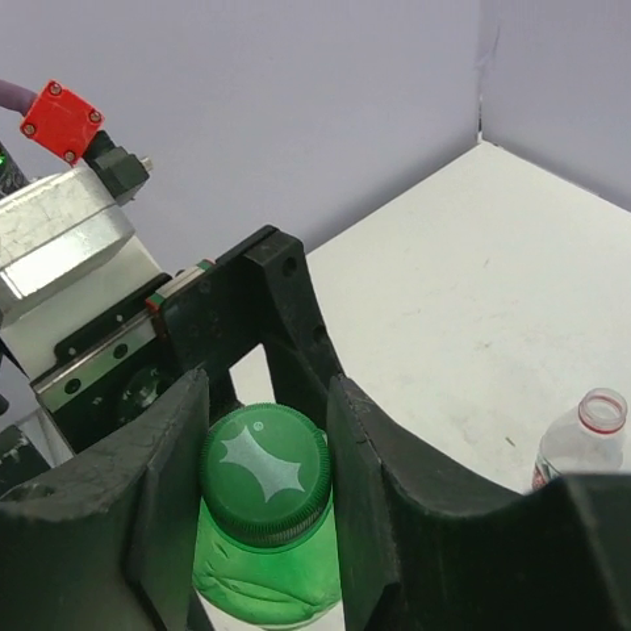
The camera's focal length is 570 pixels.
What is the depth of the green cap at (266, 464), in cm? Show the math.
True span: about 3.0 cm
Edges: (266, 404), (266, 546)
Span in the image = 546 - 404 = 142 px
Distance from the camera = focal length * true span / span in the image = 570 * 3.0 / 142 = 12.0 cm
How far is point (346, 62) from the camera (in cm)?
70.7
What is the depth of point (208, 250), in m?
0.761
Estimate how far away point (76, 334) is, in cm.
19.0
